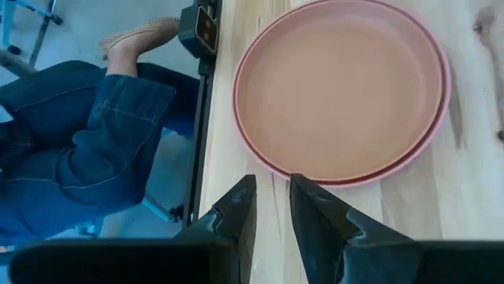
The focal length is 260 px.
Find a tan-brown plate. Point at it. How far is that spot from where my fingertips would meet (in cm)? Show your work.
Where the fingertips would meet: at (275, 184), depth: about 10.9 cm
Tan-brown plate: at (340, 79), depth: about 27.1 cm
Ahead = object depth - fingertip depth = 27.1 - 10.9 = 16.2 cm
Right of the fingertips: about 8.6 cm
Down from the fingertips: about -8.4 cm
Straight-line distance = sqrt(ahead^2 + right^2 + down^2) = sqrt(16.2^2 + 8.6^2 + (-8.4)^2) = 20.2 cm
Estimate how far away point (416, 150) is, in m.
0.213
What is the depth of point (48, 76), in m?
0.643
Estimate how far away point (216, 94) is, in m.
0.319
